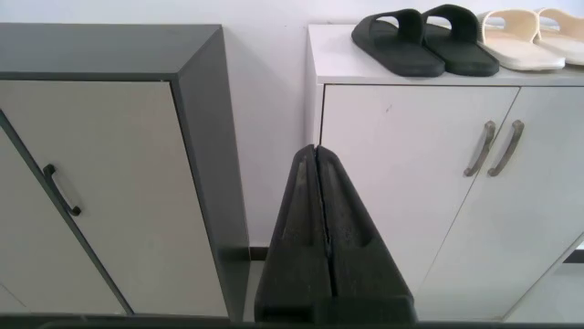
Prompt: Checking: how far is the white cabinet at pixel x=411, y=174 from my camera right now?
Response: 0.439m

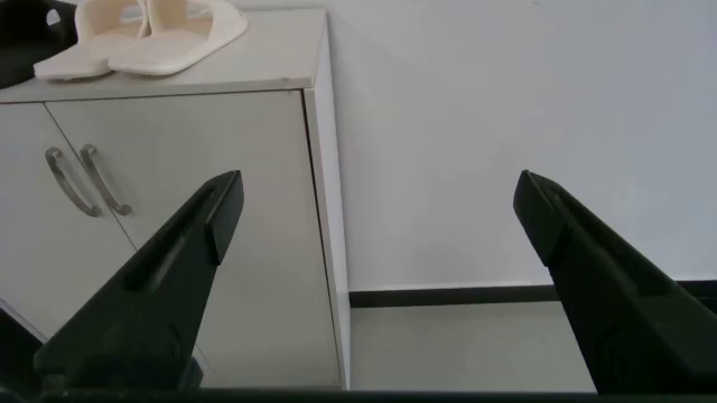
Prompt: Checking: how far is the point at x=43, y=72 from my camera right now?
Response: 0.373m

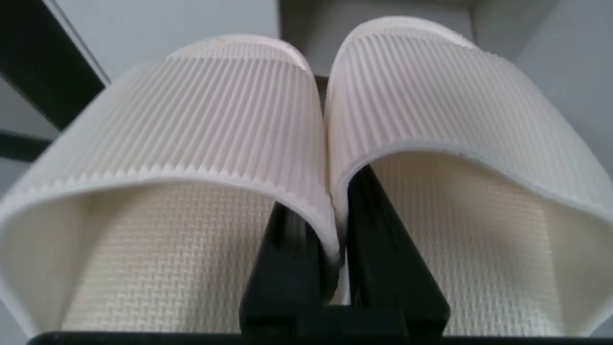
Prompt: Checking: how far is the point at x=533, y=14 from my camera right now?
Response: 0.480m

